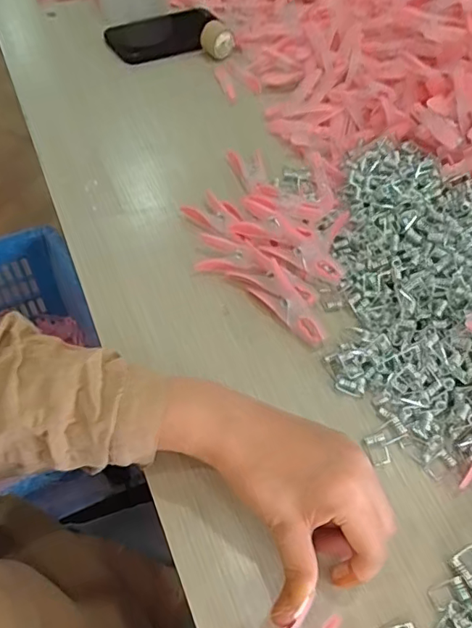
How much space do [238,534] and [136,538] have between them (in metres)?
0.203

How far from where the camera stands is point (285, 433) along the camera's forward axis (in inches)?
10.88

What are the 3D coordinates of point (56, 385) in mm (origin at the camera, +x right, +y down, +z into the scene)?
(-104, 43, 284)

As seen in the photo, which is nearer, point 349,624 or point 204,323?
point 349,624

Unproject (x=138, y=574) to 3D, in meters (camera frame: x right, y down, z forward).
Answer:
(-0.090, 0.240, 0.429)

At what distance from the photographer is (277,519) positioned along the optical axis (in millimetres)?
267

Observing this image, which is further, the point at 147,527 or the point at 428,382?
the point at 147,527

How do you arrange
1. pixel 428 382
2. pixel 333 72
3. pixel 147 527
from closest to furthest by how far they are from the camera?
pixel 428 382
pixel 147 527
pixel 333 72

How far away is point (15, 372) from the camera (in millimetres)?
291

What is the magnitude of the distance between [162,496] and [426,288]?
0.264 metres

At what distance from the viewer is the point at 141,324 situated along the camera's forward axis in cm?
41.7

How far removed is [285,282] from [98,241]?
176 millimetres

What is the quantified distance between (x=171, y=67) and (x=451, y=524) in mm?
612

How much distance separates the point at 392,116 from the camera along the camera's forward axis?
528 mm

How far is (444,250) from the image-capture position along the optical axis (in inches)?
16.64

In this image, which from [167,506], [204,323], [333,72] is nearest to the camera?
[167,506]

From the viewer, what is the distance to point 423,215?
449 mm

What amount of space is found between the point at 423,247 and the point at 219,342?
0.193m

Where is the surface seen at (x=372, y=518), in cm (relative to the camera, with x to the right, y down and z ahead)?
(7.3, 11.2, 25.6)

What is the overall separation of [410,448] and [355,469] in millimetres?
109

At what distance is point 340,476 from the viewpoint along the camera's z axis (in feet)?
0.836

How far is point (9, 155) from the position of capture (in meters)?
1.509

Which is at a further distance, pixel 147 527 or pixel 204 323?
pixel 147 527
